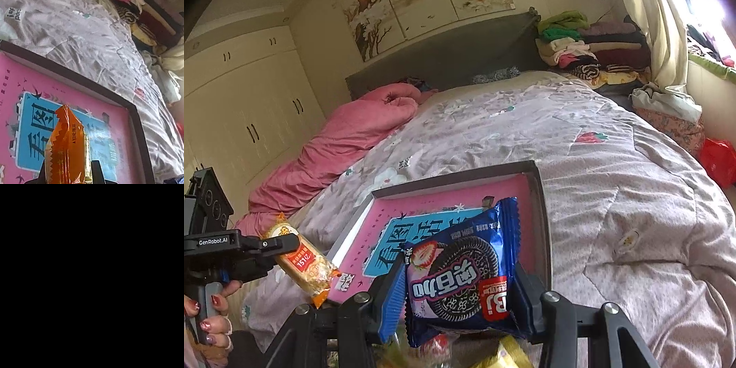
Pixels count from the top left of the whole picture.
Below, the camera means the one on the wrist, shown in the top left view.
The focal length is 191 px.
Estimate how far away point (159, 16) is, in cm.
154.6
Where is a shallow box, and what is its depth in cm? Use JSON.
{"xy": [142, 140], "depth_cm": 35.9}
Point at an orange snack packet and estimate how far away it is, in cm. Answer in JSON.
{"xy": [68, 161], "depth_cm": 9.0}
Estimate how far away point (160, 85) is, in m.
1.420
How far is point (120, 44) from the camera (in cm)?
73.4
